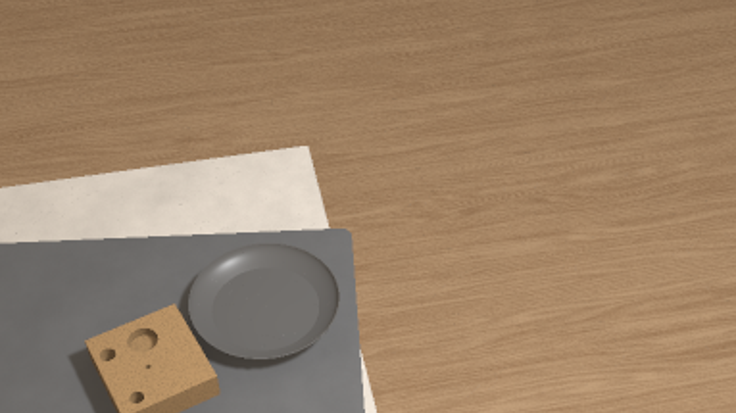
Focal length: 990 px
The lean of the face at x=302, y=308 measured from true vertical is 90 degrees.
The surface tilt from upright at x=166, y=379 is 90 degrees.
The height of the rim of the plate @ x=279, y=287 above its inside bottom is 1.4 cm.
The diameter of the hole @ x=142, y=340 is 2.7 cm.
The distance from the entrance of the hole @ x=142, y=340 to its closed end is 1.0 cm.
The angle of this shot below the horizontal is 45 degrees.
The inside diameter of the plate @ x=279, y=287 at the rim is 13.7 cm.
